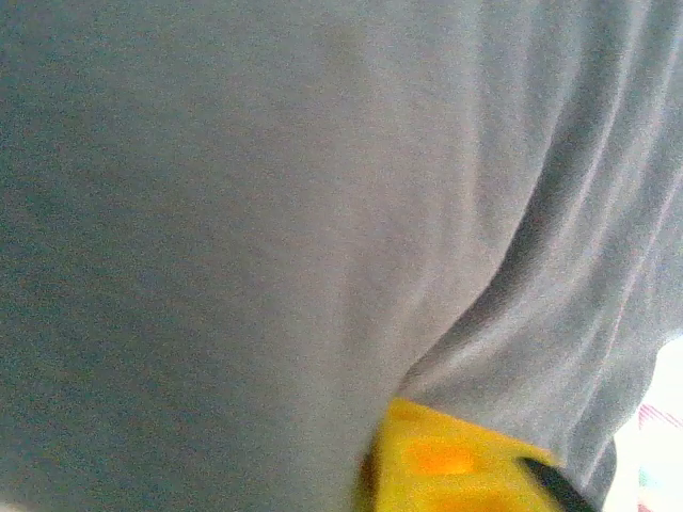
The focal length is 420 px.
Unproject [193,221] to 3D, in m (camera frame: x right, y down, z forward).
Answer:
(-0.025, -0.006, 0.075)

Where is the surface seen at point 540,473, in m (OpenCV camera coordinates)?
(0.030, 0.031, 0.060)

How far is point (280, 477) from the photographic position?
0.080m

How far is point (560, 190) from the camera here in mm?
149

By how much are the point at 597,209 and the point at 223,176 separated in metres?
0.164

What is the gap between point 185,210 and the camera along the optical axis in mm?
74

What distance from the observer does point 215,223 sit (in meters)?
0.076

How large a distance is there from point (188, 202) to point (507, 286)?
0.351ft

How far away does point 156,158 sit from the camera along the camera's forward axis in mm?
72

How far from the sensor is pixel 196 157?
75 mm

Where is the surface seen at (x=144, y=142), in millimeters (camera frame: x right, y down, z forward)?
(-33, -20, 71)

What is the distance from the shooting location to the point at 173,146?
0.240 feet

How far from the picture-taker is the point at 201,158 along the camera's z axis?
0.246ft

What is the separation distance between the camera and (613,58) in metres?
0.155
